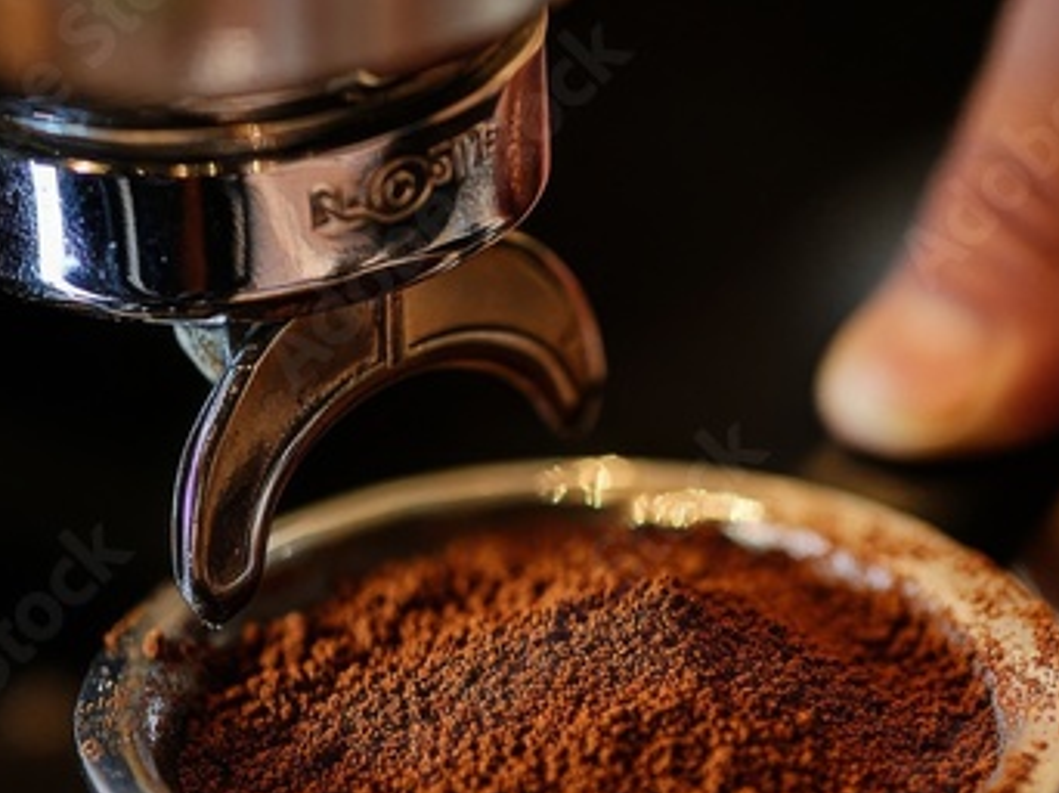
Q1. How far off is the mound of coffee grounds from whoever took this picture? In inches, please. Use a full sentence.
A1. The mound of coffee grounds has a depth from the camera of 9.9 inches.

